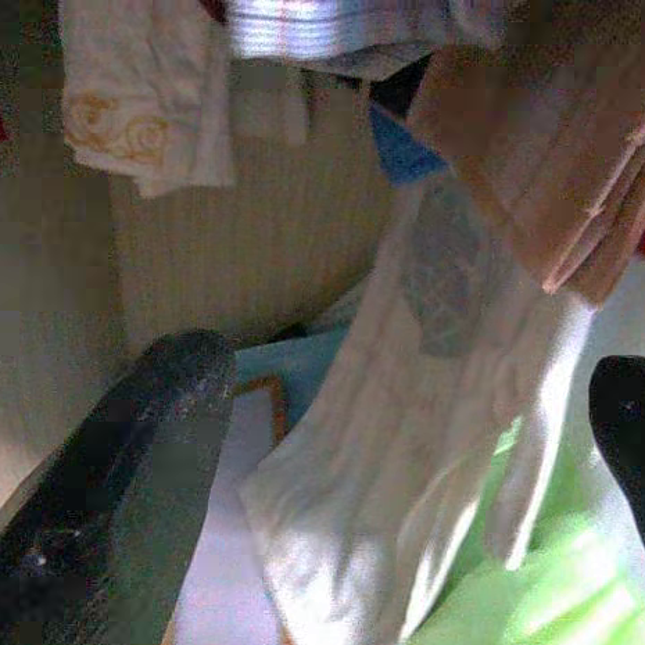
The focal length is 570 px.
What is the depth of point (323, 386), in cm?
54.5
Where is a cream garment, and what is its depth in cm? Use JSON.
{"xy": [144, 61], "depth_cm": 33.4}
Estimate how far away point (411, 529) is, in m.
0.370
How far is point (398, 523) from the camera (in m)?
0.401
